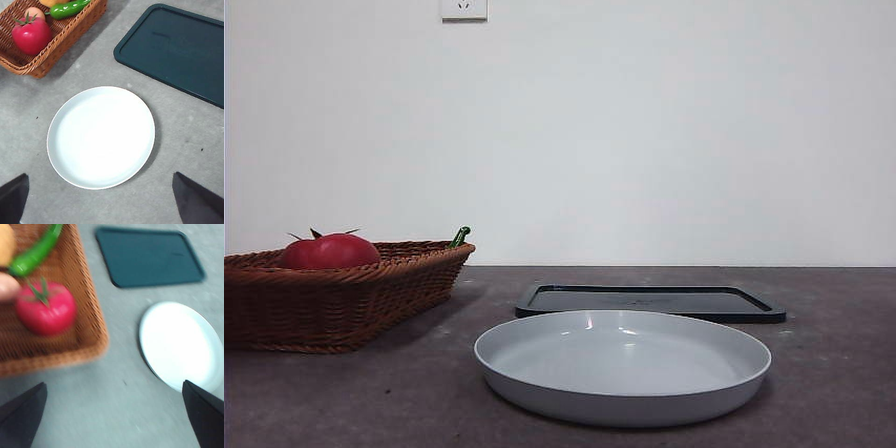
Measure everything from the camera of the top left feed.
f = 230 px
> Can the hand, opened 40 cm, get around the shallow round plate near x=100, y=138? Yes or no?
Yes
